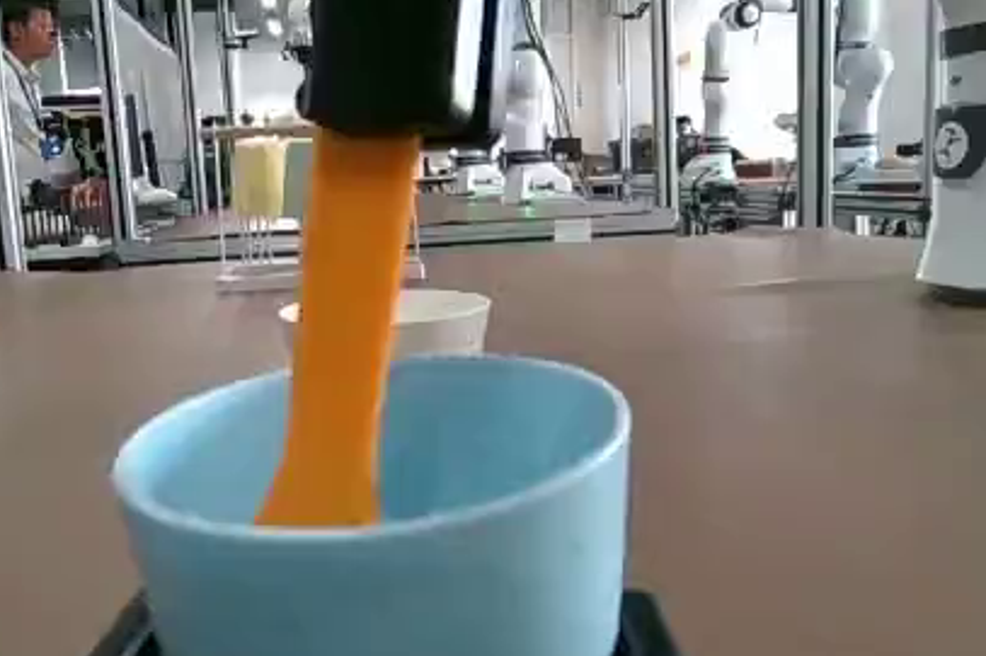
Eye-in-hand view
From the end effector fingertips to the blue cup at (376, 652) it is 5.3 cm.
